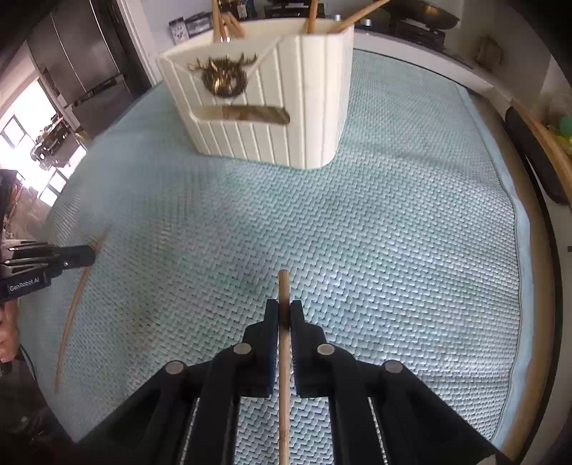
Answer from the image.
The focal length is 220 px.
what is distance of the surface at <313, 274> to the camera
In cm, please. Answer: 16.4 centimetres
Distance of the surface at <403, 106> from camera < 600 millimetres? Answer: Yep
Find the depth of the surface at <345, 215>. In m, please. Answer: 0.182 metres
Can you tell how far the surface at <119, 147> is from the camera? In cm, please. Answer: 28.0 centimetres
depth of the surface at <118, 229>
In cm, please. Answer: 20.5 centimetres
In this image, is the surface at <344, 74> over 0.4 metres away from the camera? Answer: Nope
